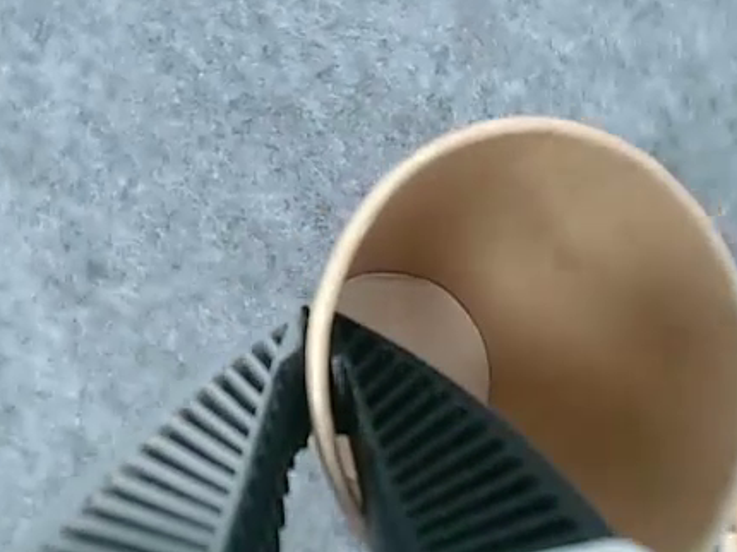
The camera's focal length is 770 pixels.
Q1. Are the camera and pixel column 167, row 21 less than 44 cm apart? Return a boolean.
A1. True

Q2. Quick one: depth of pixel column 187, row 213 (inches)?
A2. 7.7 in.

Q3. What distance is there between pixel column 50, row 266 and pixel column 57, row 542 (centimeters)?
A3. 12.0 cm.

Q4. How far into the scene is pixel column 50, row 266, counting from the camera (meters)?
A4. 0.192 m.

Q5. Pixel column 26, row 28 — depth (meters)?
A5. 0.197 m.

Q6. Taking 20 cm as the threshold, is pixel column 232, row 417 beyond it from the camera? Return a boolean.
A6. False

